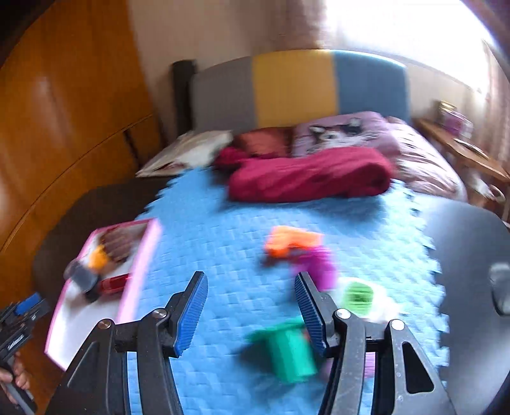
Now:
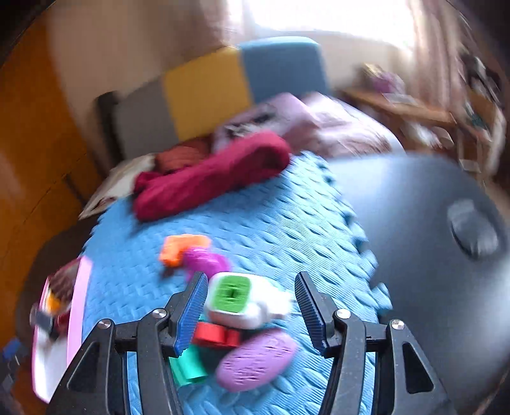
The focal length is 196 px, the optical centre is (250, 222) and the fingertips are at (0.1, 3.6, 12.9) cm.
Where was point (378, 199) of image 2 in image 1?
[451, 240]
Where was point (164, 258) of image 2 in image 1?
[270, 247]
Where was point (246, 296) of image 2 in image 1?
[371, 302]
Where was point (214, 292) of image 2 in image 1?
[343, 295]
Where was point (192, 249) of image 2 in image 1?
[310, 246]
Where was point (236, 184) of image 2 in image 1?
[340, 192]
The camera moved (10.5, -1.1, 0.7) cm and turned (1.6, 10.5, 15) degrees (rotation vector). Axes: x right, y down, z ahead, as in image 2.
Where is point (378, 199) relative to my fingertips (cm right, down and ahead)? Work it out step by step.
Match in image 1: (451, 240)
Lens distortion: too large to triangulate
Estimated depth ≈ 26.2 cm
Right of the camera ≈ 20.3 cm
Down from the camera ≈ -3.7 cm
From the fingertips = (right, down, depth) − fingertips = (20.3, -3.7, 26.2) − (0.1, 3.6, 12.9) = (20.2, -7.3, 13.3) cm
Between the fingers? no
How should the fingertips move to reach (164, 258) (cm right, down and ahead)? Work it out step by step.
Match in image 1: (270, 247)
Lens distortion: too large to triangulate
Estimated depth ≈ 23.8 cm
Right of the camera ≈ -11.4 cm
Down from the camera ≈ 4.7 cm
From the fingertips = (right, down, depth) − fingertips = (-11.4, 4.7, 23.8) − (0.1, 3.6, 12.9) = (-11.5, 1.1, 10.9) cm
Between the fingers? no
